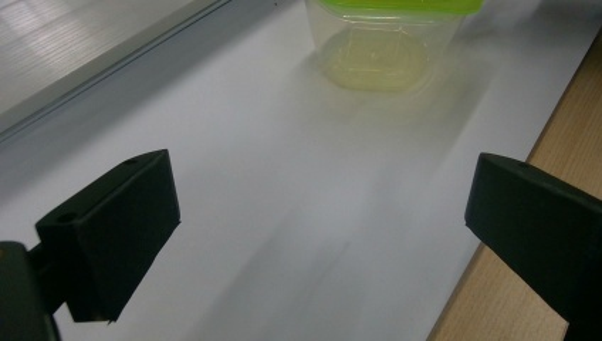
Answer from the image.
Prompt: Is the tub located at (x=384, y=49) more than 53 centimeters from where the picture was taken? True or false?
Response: False.

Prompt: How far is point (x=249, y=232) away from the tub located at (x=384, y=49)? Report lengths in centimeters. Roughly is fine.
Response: Estimated: 16 centimeters.

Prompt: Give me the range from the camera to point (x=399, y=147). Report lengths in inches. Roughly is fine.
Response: Roughly 7 inches from the viewpoint.

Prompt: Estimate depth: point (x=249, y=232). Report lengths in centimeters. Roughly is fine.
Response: Around 14 centimeters.

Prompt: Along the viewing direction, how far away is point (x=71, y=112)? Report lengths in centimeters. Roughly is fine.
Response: It's roughly 19 centimeters from the lens.

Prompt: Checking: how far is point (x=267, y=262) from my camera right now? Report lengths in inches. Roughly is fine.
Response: Maybe 5 inches.

